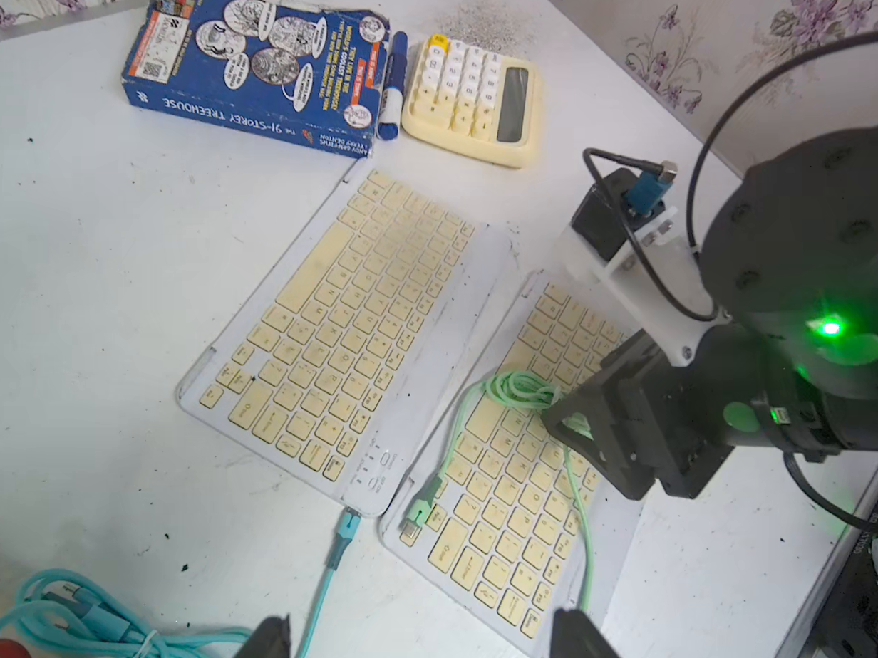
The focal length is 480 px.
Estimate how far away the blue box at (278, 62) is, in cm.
37.9
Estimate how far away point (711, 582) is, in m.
0.33
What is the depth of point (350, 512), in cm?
29.7
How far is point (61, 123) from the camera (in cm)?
36.9
